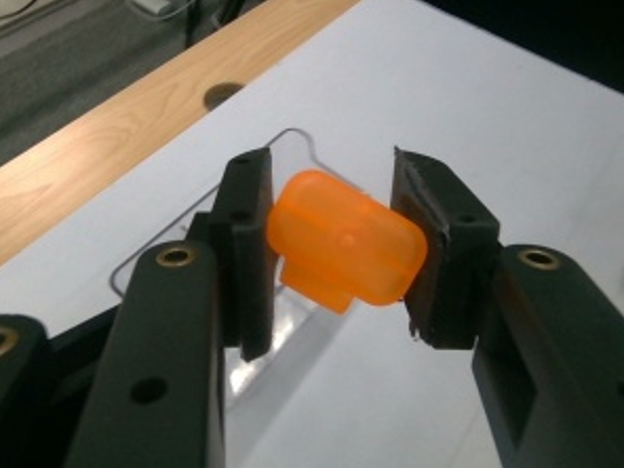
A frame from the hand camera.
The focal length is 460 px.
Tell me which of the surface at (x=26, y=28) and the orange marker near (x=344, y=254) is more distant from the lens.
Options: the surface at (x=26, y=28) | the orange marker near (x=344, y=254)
the surface at (x=26, y=28)
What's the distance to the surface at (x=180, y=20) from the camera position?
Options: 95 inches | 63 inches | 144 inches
63 inches
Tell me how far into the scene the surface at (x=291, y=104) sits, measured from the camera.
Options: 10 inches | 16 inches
16 inches
